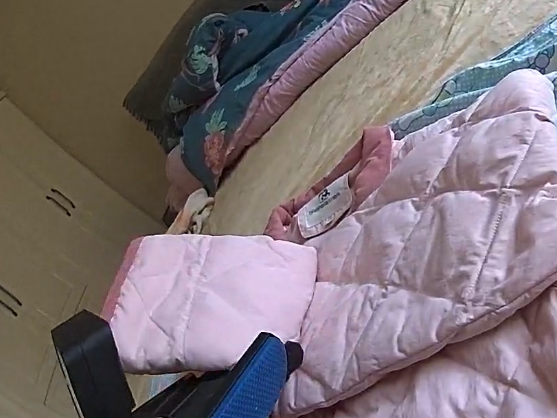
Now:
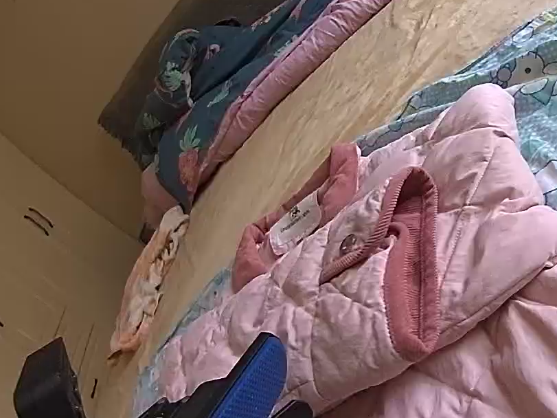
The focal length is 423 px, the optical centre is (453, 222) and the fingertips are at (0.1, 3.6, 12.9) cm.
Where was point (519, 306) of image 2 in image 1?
out of view
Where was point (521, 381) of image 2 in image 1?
out of view
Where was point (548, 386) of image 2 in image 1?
out of view
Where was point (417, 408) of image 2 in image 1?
[450, 397]
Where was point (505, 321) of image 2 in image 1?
[546, 309]
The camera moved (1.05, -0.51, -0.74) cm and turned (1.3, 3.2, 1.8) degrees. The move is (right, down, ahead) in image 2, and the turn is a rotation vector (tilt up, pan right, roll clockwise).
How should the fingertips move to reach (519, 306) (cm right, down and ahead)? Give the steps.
Match in image 1: out of view, so can't triangulate
Depth by eye: about 23.1 cm
Right of the camera = (x - centre x) * depth / focal length = (519 - 453) * 23.1 / 423 = 3.6 cm
Down from the camera = (y - centre y) * depth / focal length = (306 - 222) * 23.1 / 423 = 4.6 cm
From the fingertips = (right, down, depth) - fingertips = (3.6, 4.6, 23.1) - (0.1, 3.6, 12.9) = (3.5, 1.0, 10.2) cm
Between the fingers? no
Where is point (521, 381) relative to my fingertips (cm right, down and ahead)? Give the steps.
Match in image 1: out of view, so can't triangulate
Depth by eye: about 20.1 cm
Right of the camera: about 3.4 cm
Down from the camera: about 8.0 cm
From the fingertips = (right, down, depth) - fingertips = (3.4, 8.0, 20.1) - (0.1, 3.6, 12.9) = (3.3, 4.4, 7.2) cm
Between the fingers? no
